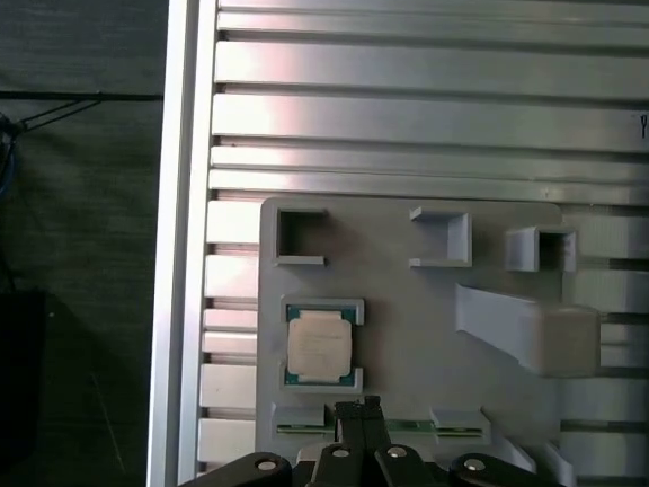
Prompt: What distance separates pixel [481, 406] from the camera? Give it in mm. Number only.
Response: 316

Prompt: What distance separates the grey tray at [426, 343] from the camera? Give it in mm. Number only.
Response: 317

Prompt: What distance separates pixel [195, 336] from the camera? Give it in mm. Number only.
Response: 328

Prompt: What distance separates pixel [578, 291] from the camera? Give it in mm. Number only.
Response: 323

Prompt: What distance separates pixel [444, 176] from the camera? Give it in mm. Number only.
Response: 329

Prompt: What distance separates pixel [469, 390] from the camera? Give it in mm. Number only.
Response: 316

